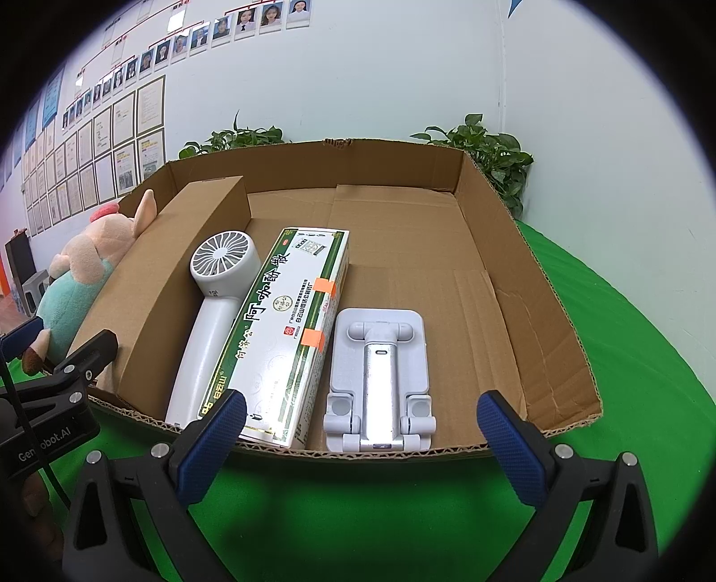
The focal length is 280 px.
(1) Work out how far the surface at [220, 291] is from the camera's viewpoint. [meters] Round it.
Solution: About 0.20 m.
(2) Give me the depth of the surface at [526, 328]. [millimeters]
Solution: Close to 188 mm.
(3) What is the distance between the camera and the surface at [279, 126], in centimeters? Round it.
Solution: The surface at [279, 126] sits about 94 cm away.
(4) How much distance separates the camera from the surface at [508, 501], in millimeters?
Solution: 121 mm, roughly.
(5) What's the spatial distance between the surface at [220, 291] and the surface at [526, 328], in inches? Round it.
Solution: That's roughly 10 in.
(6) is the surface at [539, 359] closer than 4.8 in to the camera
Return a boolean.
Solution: False
